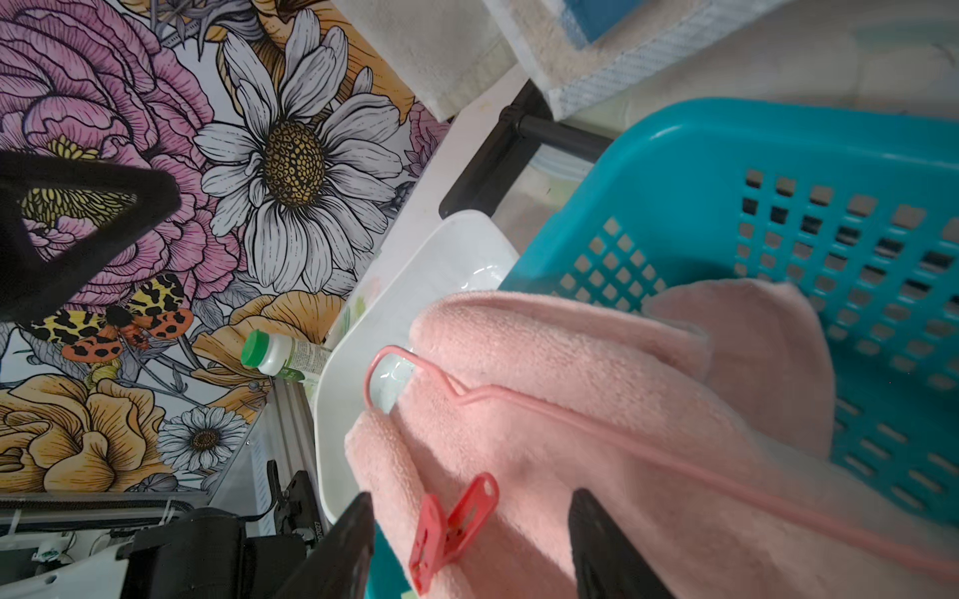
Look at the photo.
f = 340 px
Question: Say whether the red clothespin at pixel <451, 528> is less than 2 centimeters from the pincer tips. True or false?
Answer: False.

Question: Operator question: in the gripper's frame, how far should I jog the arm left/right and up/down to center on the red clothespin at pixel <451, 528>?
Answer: Left 0.9 centimeters, then down 4.6 centimeters.

